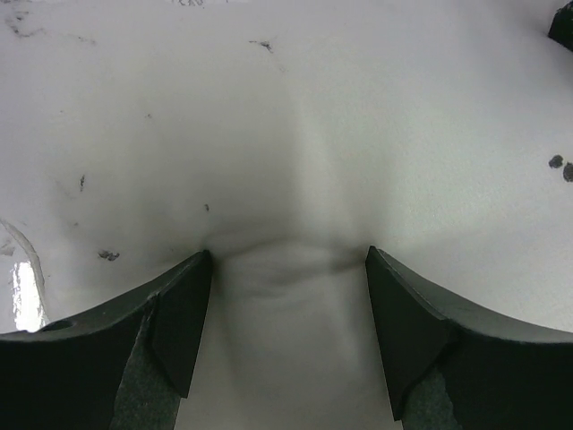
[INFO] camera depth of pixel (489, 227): 15cm.
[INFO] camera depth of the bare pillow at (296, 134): 15cm.
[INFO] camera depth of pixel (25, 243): 14cm.
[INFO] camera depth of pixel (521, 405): 6cm.
